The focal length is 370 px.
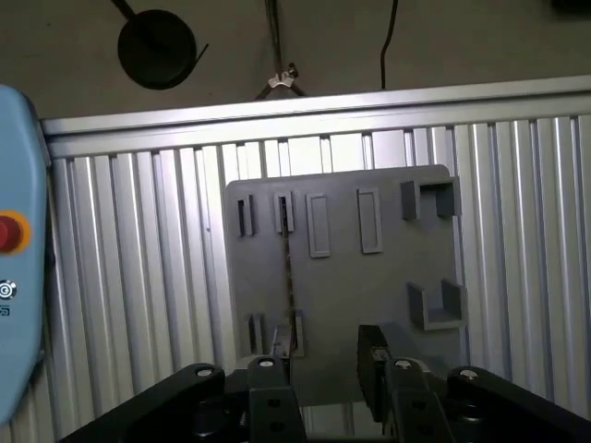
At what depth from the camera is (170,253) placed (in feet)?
1.119

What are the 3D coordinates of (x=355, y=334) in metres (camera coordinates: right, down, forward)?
(0.055, 0.102, 0.339)

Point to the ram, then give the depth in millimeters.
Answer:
(287, 268), 333 millimeters

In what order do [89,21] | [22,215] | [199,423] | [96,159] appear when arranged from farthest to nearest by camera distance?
[89,21], [96,159], [22,215], [199,423]

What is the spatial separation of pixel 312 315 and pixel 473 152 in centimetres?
21.5

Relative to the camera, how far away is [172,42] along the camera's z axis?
42.57 inches

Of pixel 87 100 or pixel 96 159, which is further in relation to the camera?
pixel 87 100

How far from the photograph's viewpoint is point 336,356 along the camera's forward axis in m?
0.340

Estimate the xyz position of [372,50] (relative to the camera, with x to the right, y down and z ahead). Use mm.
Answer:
(236, -541, 1120)

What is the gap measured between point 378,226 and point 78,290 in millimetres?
285

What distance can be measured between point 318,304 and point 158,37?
1065mm

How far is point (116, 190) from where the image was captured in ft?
1.118

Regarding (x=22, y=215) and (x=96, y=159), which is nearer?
(x=22, y=215)

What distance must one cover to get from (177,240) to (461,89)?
300 mm

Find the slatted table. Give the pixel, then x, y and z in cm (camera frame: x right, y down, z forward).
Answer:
[139,276], at (-14.6, 4.8, 34.0)

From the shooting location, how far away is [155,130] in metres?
0.338

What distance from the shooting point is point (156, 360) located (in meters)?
0.343

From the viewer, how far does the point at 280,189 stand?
1.083 ft

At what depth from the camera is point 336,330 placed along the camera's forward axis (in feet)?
1.111

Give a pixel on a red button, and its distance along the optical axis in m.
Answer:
(7, 231), 0.288 m
